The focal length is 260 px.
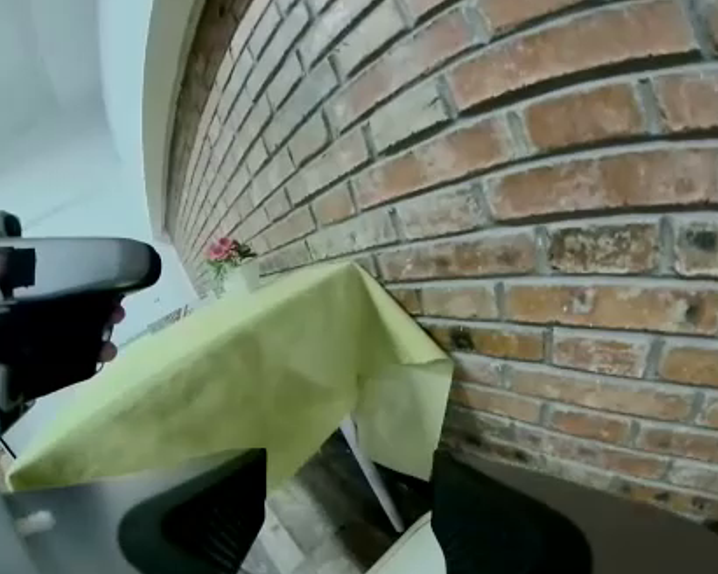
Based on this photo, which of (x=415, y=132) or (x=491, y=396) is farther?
(x=491, y=396)

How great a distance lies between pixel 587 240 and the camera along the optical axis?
0.21 meters

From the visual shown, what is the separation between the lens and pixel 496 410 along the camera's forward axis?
36.0 cm

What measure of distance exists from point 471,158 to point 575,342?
228 mm

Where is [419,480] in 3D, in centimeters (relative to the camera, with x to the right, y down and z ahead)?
(18.4, 56.4, 64.5)

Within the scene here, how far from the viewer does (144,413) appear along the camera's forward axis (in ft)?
0.69

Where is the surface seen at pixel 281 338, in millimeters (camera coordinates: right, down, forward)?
(-107, 69, 348)

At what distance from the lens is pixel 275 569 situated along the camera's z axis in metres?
0.52

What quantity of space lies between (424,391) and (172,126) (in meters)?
1.25

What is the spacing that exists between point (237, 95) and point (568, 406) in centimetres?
81.8

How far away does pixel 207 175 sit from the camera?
2.673 ft

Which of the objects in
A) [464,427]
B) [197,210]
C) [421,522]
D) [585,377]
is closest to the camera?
[585,377]

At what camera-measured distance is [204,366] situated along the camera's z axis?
271 mm

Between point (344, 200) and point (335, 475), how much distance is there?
0.95m

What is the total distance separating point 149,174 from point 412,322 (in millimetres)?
1389

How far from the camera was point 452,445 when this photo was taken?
0.47m

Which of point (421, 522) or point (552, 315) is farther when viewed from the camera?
point (421, 522)

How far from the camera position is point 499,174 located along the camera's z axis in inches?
9.70

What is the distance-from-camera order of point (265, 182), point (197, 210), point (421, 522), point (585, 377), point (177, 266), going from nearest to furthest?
1. point (585, 377)
2. point (421, 522)
3. point (265, 182)
4. point (197, 210)
5. point (177, 266)

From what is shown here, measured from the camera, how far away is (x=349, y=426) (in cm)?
46.1

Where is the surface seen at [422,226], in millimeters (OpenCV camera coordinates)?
(82, -79, 340)

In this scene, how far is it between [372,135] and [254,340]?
0.31 m

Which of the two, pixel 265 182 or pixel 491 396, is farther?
pixel 265 182
